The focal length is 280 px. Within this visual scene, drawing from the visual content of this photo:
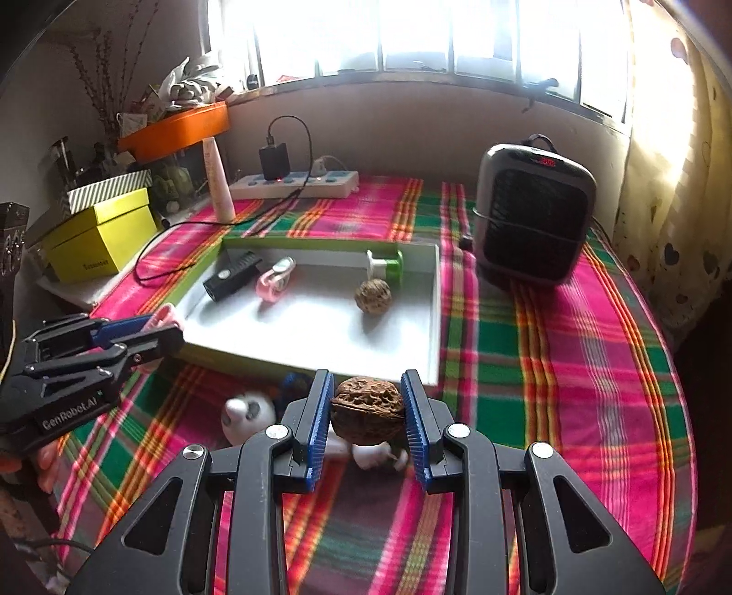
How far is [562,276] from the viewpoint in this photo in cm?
22.7

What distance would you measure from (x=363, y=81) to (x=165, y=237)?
48.1 centimetres

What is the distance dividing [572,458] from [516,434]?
50 mm

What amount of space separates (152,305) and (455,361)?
1.102 feet

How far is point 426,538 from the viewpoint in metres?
0.115

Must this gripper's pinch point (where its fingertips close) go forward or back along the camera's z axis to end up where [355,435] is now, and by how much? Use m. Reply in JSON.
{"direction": "back", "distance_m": 0.027}

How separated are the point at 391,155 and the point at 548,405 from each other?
20.71 inches

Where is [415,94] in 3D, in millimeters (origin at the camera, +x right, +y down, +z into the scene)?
(100, -411, 423)

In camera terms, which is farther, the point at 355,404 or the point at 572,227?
the point at 572,227

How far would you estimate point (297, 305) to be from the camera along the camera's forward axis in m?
0.252

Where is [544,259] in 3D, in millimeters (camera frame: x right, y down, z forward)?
(173, -46, 227)

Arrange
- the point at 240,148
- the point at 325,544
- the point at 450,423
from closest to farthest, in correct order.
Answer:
the point at 450,423 → the point at 325,544 → the point at 240,148

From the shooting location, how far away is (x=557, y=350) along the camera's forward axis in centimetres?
19.7

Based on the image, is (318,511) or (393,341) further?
(393,341)

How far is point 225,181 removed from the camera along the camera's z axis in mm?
369

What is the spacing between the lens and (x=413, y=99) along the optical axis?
16.96 inches

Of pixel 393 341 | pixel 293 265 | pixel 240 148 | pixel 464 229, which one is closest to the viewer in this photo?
pixel 393 341

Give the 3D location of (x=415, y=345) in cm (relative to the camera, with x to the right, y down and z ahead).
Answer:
(3.9, 2.9, 21.3)

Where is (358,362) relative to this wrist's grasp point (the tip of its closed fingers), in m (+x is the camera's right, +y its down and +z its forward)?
(-0.005, 0.004, 0.077)

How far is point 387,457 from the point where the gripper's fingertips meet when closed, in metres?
0.049

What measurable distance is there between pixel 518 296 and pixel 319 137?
0.514 metres

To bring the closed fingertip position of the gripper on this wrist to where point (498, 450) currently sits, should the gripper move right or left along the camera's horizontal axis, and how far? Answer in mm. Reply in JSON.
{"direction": "right", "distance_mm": 40}

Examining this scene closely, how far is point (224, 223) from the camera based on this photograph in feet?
1.269

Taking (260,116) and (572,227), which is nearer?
(572,227)

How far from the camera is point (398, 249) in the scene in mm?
259

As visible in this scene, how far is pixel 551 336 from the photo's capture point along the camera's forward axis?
20.9 cm

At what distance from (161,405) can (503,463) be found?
0.241 meters
